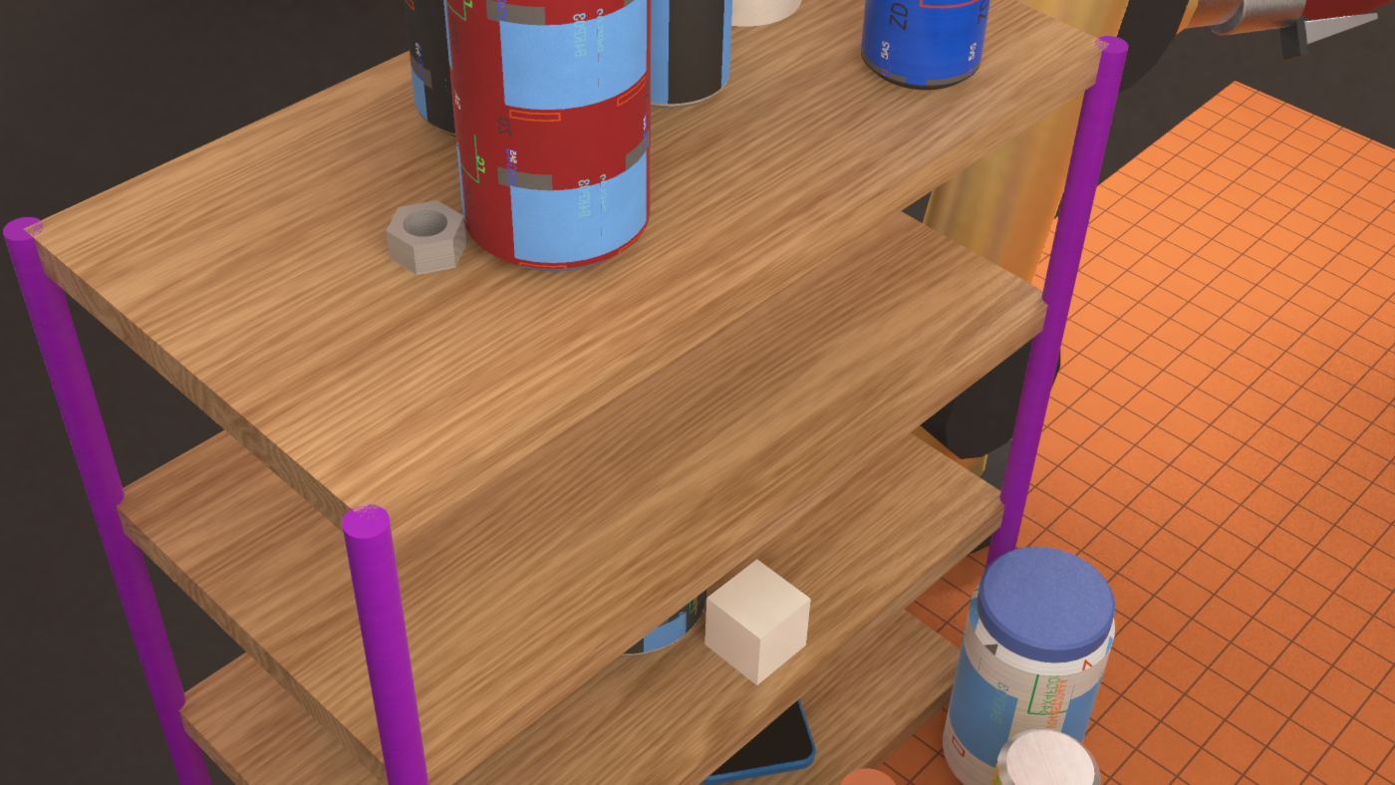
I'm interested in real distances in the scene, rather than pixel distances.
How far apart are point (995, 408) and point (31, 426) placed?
1.502 meters

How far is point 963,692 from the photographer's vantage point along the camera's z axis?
97.4 cm

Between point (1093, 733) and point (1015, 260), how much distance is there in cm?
29.8

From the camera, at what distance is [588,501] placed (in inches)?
29.56

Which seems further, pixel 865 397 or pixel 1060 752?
pixel 1060 752

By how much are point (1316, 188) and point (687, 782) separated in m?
0.928

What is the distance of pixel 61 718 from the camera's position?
5.999 feet

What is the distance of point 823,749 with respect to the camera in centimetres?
101.3

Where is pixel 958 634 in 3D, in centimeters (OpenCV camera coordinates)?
(17.0, 15.8, 110.3)

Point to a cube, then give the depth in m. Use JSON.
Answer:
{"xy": [756, 622], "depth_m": 0.845}

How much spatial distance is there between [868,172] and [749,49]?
0.104 m

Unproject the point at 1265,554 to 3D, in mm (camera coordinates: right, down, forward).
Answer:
(391, 111, 1161)

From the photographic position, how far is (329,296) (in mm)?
620

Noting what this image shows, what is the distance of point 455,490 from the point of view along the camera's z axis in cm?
56.6

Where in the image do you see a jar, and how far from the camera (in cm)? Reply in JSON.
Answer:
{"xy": [1027, 655], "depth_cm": 91.5}

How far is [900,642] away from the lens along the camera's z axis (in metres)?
1.075

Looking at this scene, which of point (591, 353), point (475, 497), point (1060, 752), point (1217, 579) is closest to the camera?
point (591, 353)

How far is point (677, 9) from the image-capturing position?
0.679 meters

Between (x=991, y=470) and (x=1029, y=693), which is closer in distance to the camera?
(x=1029, y=693)
